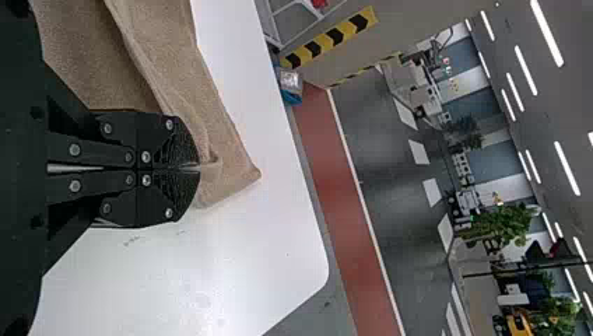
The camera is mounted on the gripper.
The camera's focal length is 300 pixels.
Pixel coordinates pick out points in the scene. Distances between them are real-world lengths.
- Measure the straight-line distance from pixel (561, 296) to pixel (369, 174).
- Approx. 11.43 m
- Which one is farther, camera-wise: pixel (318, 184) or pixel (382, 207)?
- Pixel (382, 207)
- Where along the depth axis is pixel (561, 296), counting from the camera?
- Approx. 10.33 m
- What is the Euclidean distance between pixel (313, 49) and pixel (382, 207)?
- Approx. 2.05 m
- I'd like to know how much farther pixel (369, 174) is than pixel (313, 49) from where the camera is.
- Approx. 1.25 m
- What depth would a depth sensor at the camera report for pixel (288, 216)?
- Approx. 0.47 m
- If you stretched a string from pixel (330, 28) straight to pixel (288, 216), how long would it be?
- Approx. 2.04 m
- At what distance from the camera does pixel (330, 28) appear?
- Approx. 2.18 m
